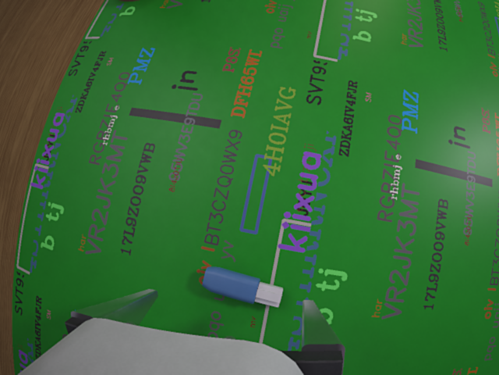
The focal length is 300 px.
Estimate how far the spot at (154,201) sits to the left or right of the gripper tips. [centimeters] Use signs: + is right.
-6.2
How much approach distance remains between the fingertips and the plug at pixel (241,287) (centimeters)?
3.0
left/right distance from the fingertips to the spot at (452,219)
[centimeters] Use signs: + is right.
14.7
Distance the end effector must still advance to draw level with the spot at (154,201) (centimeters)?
5.0
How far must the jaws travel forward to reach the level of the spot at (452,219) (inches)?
2.6
